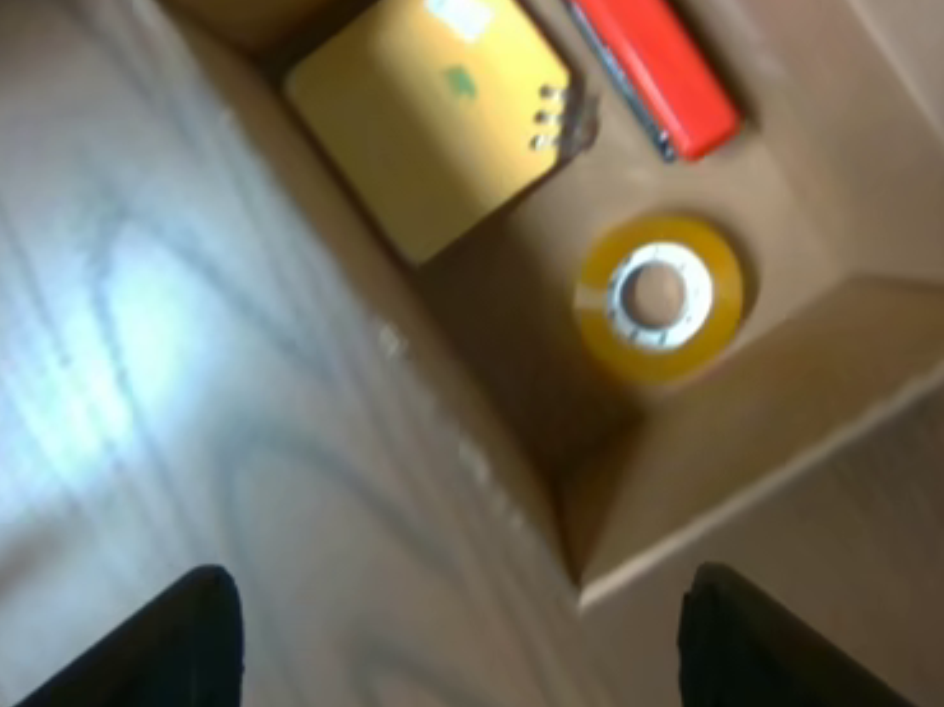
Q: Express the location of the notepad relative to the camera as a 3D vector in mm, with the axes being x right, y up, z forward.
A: [-8, 77, 279]
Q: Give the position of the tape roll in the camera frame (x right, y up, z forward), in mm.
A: [67, -7, 280]
